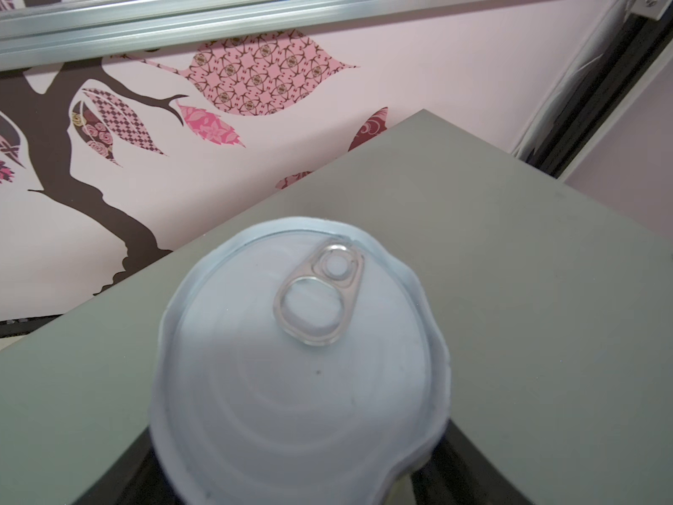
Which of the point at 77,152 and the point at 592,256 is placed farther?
the point at 77,152

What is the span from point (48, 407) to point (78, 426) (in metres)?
0.018

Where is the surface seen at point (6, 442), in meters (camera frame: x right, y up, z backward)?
(-0.138, -0.075, -0.104)

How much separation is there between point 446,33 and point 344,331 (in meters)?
0.329

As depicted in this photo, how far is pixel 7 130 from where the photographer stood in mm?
253

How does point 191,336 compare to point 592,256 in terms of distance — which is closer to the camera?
point 191,336

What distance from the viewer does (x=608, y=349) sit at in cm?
13.9

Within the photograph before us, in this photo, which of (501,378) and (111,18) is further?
(111,18)

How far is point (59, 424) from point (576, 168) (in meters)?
0.551

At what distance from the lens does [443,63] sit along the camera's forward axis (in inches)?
12.44

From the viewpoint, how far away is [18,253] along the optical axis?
14.89 inches

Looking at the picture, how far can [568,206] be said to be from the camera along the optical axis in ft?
0.603

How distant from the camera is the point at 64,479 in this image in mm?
100

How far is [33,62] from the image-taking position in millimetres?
188

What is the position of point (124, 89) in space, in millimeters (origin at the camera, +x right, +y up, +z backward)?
(-215, 155, -254)

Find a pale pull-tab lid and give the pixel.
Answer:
[300, 371]

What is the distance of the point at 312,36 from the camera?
26.2 cm

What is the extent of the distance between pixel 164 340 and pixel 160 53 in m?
0.287
